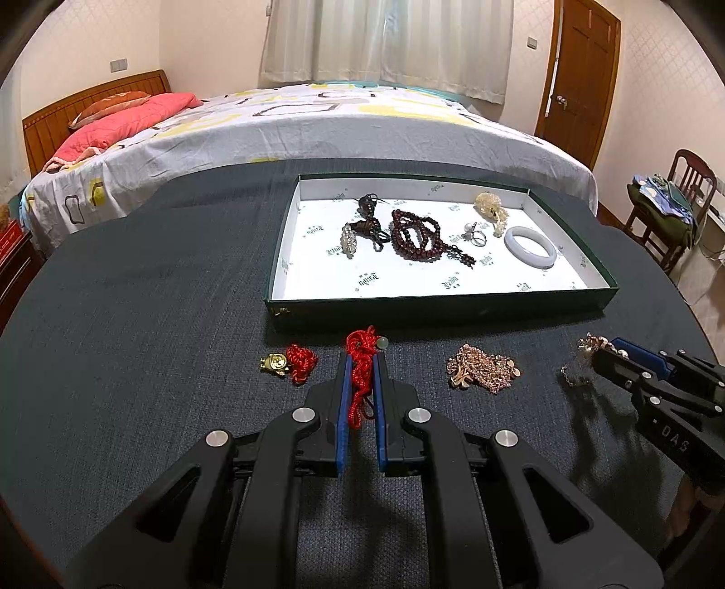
Operator: I'd like to know the distance between the point at (282, 311) and the point at (335, 103).
Options: 73.4 cm | 35.4 cm
Robot: 73.4 cm
Operator: the point at (470, 258) vs the point at (483, 410), which is further away
Options: the point at (483, 410) | the point at (470, 258)
Robot: the point at (470, 258)
Operator: If you measured straight from the point at (306, 93) to the point at (470, 258) with a ruler, what would you get?
Options: 117.5 cm | 73.0 cm
Robot: 117.5 cm
Operator: How far does the point at (425, 80) lie from the point of view of this shot?
Options: 264.9 cm | 140.5 cm
Robot: 140.5 cm
Operator: Need to know the nearer one: the point at (335, 103) or the point at (306, 93).
Options: the point at (335, 103) | the point at (306, 93)
Robot: the point at (335, 103)
Operator: Need to know if the point at (282, 311) is further from the camera than the point at (579, 324).
Options: Yes | No
Robot: No
Operator: Based on this photo, what's the distance between the point at (579, 324) and the point at (425, 80)?
Options: 302.1 cm | 186.4 cm
Robot: 186.4 cm
